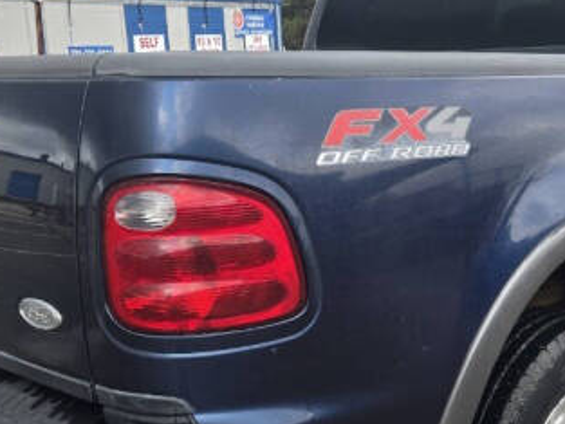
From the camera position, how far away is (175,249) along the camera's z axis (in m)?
1.66

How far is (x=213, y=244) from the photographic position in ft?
5.48

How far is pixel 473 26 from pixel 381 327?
186 cm

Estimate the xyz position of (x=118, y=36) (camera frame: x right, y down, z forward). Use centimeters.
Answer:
(-741, -800, 4456)

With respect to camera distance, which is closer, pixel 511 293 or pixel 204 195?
pixel 204 195

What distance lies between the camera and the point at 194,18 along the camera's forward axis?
46816 millimetres

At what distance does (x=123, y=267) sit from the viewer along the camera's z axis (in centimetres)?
169

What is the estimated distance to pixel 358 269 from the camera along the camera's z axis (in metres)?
1.77

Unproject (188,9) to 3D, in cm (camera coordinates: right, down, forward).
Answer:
(-442, -971, 4644)

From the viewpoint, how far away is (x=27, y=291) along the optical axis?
74.6 inches

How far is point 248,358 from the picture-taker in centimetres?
170

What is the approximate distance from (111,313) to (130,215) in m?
0.18

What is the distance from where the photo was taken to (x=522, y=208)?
200 centimetres

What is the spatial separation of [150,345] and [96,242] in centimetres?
20

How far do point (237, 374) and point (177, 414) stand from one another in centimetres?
12

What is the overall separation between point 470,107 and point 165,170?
2.22 ft

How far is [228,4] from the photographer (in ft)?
157

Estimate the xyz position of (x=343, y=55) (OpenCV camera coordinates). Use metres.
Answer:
(0.12, -0.31, 1.86)

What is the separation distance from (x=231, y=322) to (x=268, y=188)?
0.25m
